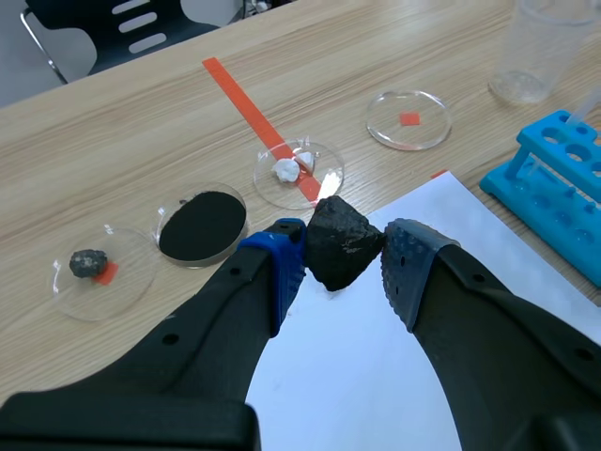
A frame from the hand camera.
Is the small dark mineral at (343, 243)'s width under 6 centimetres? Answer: Yep.
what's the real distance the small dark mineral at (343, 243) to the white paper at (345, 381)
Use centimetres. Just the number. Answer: 17
